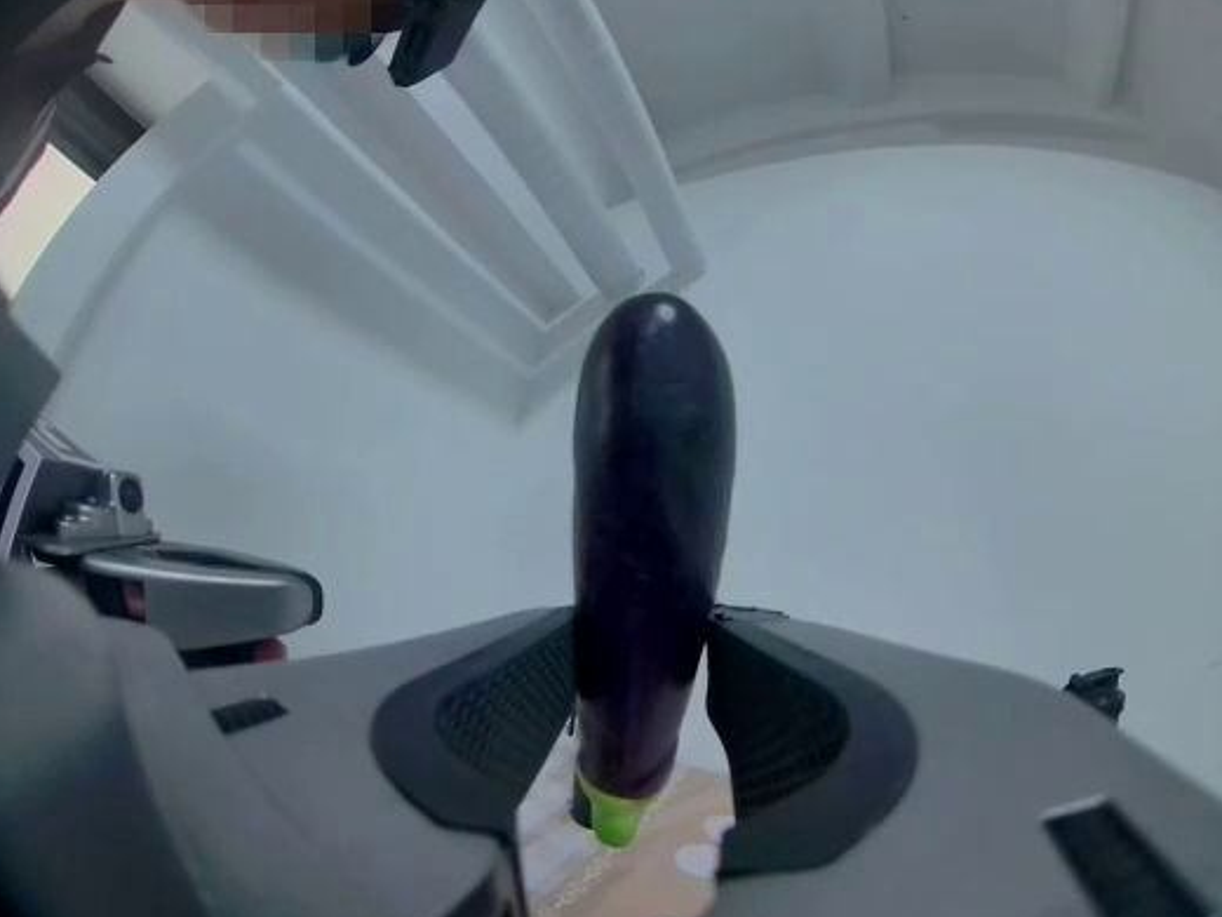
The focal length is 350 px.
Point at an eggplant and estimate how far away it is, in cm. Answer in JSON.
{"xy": [652, 438], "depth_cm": 8.9}
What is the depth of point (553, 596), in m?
0.763
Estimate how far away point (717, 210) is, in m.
1.075
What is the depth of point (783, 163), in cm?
106.0
